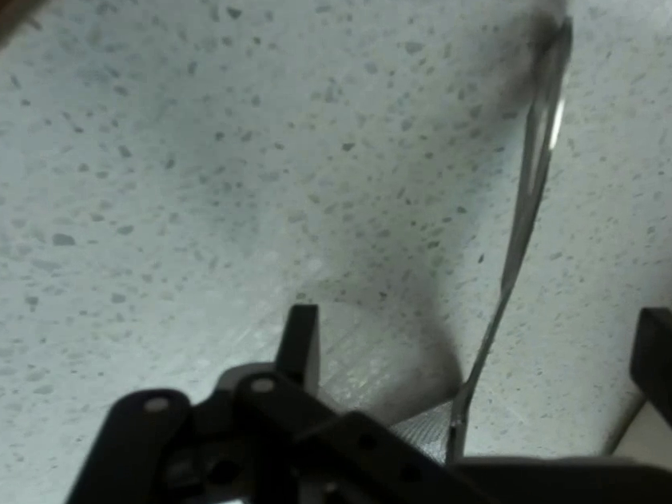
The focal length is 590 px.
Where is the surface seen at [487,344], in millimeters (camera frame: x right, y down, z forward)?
(58, 36, 222)

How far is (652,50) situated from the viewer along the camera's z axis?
0.605ft

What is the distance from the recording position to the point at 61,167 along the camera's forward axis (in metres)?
0.137

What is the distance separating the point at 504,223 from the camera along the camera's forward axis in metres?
0.202

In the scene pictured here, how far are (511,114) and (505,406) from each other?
150 millimetres

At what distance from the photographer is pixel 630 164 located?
211 millimetres

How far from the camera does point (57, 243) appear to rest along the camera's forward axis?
0.147m

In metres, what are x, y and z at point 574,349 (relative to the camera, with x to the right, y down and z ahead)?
(0.111, 0.045, 0.266)

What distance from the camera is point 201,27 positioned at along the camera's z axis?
0.432 ft

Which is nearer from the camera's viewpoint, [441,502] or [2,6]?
[441,502]

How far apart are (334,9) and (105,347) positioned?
111 millimetres

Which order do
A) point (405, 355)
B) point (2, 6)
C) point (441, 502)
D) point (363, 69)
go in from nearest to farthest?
point (441, 502), point (2, 6), point (363, 69), point (405, 355)

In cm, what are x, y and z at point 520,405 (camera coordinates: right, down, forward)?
(8.8, 7.3, 27.5)

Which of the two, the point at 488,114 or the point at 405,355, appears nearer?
the point at 488,114

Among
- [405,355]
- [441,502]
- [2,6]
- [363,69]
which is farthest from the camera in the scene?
[405,355]

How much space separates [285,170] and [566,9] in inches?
3.60

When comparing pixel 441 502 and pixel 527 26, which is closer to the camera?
pixel 441 502

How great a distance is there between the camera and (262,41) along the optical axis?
0.138 meters

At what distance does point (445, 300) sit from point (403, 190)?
2.14 inches

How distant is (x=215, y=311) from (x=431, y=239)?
73 millimetres

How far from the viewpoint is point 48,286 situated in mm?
152

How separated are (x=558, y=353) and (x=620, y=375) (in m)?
0.059

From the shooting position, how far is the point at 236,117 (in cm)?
14.6
